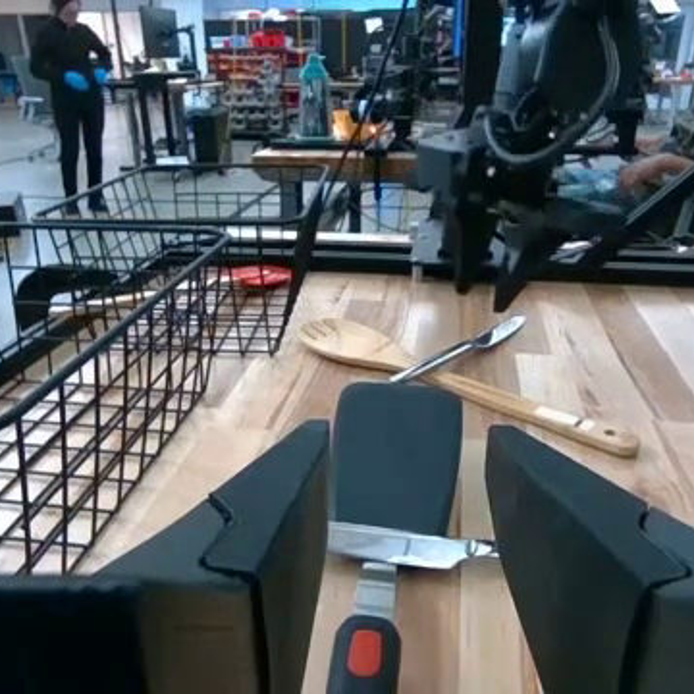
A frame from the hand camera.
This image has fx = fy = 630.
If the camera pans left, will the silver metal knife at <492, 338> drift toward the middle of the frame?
no
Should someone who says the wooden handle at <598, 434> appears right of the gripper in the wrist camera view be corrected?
no
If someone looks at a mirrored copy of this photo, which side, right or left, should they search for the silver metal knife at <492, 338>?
left
